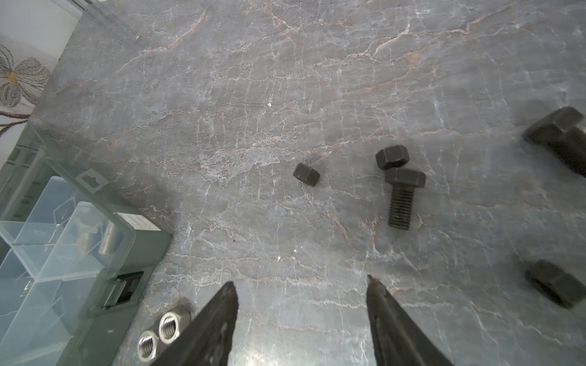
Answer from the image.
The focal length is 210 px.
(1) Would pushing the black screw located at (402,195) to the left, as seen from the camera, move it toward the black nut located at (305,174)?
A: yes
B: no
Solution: A: yes
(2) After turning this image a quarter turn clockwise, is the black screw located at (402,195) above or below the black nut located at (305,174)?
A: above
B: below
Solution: B: below
